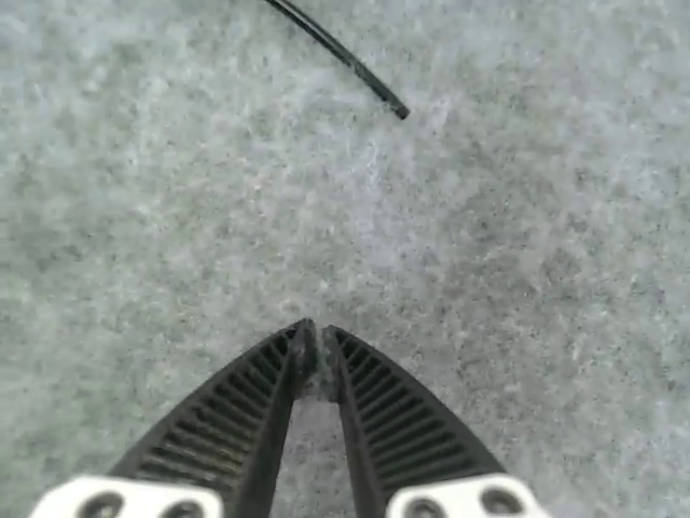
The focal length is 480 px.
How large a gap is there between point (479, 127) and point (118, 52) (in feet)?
0.32

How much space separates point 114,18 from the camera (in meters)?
0.12

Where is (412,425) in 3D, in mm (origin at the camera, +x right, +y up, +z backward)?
(11, -32, -94)

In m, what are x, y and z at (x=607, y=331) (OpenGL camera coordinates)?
(0.079, -0.023, -0.153)

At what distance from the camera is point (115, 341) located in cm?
12.0

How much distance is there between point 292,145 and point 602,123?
0.10 m

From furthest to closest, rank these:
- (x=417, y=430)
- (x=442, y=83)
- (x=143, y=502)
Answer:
(x=442, y=83), (x=417, y=430), (x=143, y=502)

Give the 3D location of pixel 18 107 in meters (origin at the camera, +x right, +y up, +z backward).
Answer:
(-0.079, 0.036, -0.115)

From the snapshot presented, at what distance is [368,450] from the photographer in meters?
0.09

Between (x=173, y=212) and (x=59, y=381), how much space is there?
0.158ft

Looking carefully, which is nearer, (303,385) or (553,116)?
(303,385)

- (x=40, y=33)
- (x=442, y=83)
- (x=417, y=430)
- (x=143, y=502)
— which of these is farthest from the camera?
(x=442, y=83)

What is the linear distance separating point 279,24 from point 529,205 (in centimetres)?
8.8

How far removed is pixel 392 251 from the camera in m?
0.14

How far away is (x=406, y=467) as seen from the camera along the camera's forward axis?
3.32 inches

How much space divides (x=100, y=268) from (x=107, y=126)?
3.4 centimetres

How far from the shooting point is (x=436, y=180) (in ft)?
0.46

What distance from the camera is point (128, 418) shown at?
12.0 centimetres

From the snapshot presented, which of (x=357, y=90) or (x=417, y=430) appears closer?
(x=417, y=430)

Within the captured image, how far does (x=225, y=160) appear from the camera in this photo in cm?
12.6

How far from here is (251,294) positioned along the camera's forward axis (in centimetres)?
12.8

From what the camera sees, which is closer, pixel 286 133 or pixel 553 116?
pixel 286 133
